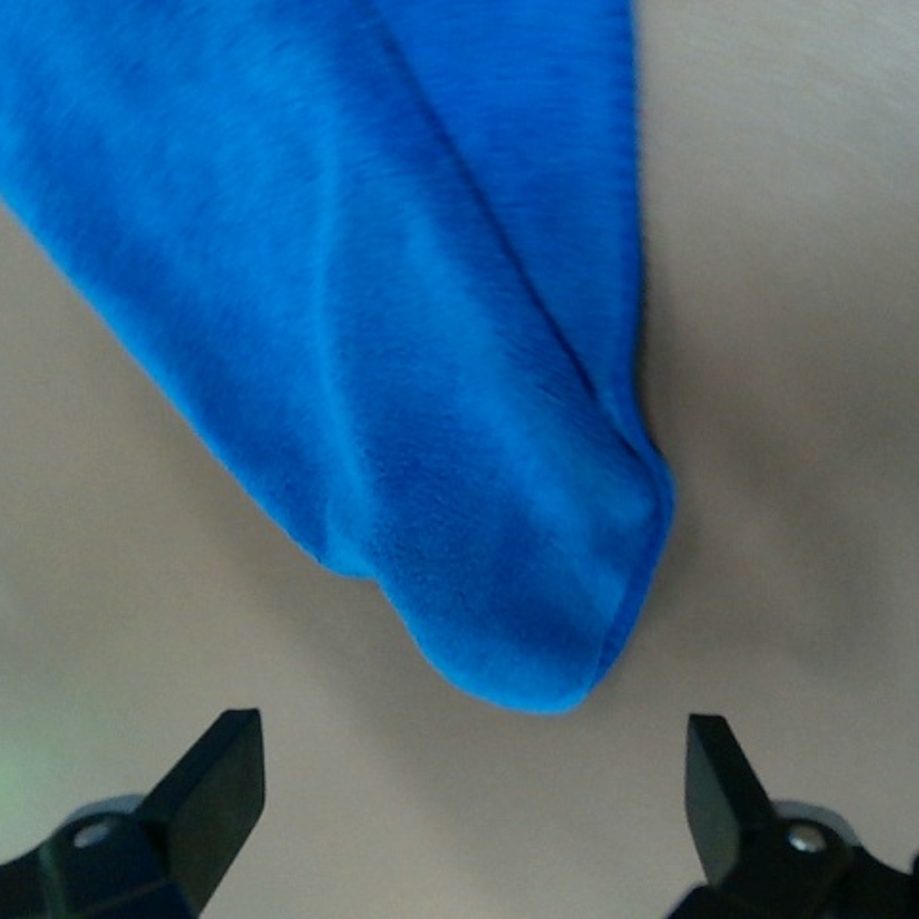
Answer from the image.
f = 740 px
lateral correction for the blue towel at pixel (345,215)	Left by 3.3 centimeters
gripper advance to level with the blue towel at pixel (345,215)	2.7 centimeters
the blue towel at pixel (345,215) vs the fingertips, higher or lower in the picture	Higher
